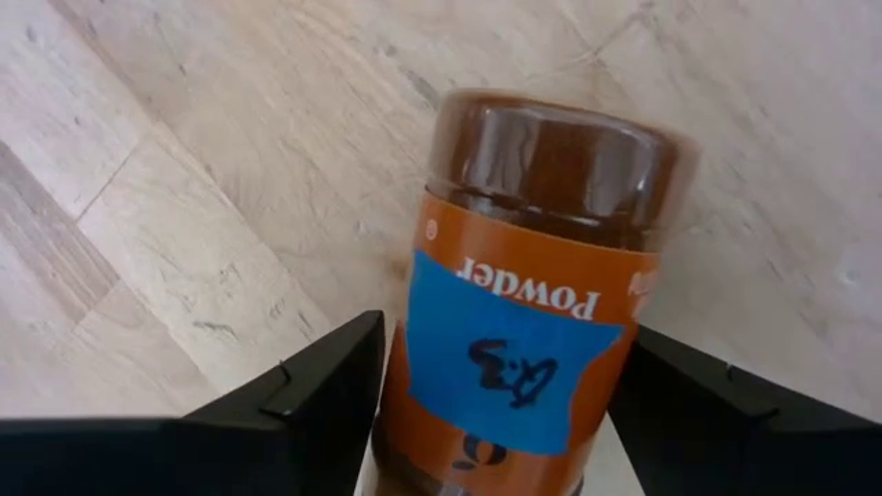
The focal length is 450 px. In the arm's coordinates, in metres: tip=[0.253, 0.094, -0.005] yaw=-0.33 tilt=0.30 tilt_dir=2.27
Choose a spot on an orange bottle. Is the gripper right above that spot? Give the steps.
Orange bottle: pixel (558, 181)
Where the gripper would land: (486, 325)
Gap right in the picture: about 0.015 m
Gap up in the picture: about 0.038 m
Picture right, in the arm's axes = (cos(yaw), sin(yaw)) = (cos(-0.33), sin(-0.33)) = (0.946, -0.324)
Picture up, in the arm's axes = (-sin(yaw), cos(yaw)) = (0.324, 0.946)
Move = gap right * picture right + gap up * picture up = 0.015 * (0.946, -0.324) + 0.038 * (0.324, 0.946) = (0.027, 0.031) m
Goal = tip + move = (0.253, 0.094) + (0.027, 0.031) = (0.280, 0.125) m
Length of the move = sqrt(0.027^2 + 0.031^2) = 0.041 m
Lined up (within 0.02 m)? 0.041 >= 0.02, so no
